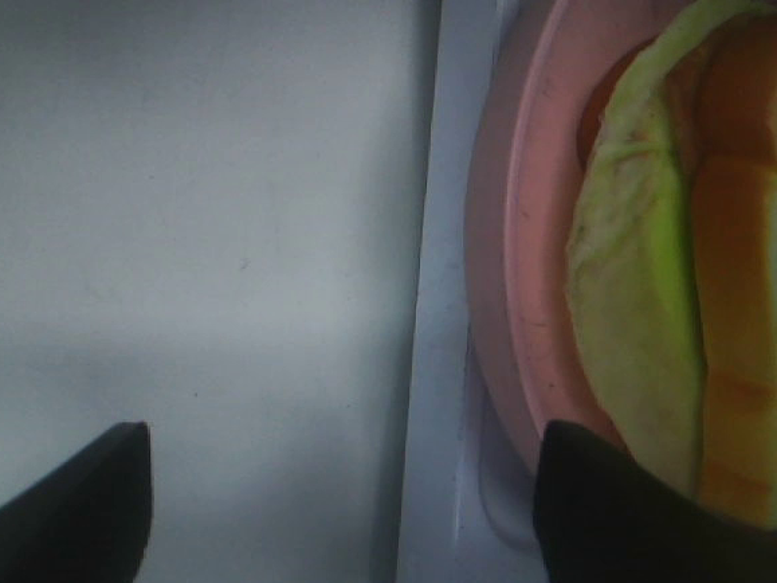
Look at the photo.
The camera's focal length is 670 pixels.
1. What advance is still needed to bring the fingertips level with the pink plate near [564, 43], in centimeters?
about 9.4cm
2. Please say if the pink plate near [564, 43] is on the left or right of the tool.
right
